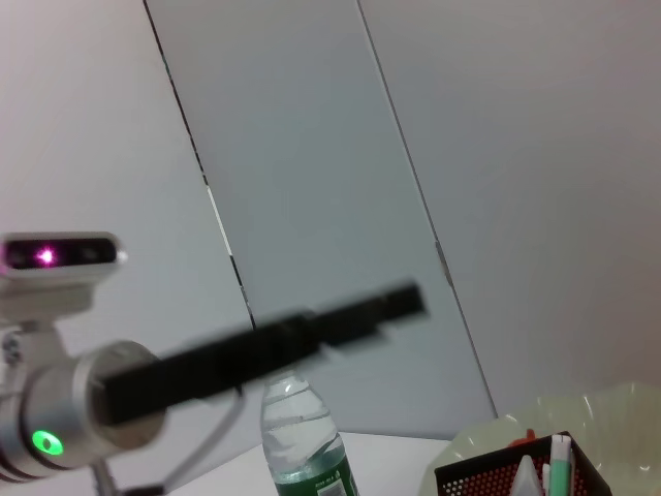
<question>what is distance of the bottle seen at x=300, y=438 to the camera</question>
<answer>18.4 inches</answer>
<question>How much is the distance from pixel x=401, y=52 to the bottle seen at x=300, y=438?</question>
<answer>14.2 inches</answer>
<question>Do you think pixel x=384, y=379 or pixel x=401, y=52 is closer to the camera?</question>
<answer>Pixel x=401, y=52</answer>
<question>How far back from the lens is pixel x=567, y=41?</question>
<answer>18.6 inches</answer>
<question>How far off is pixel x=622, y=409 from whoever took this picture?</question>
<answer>19.6 inches</answer>
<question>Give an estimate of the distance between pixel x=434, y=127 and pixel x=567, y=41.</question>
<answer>5.7 inches</answer>
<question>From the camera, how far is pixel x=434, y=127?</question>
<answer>23.1 inches</answer>
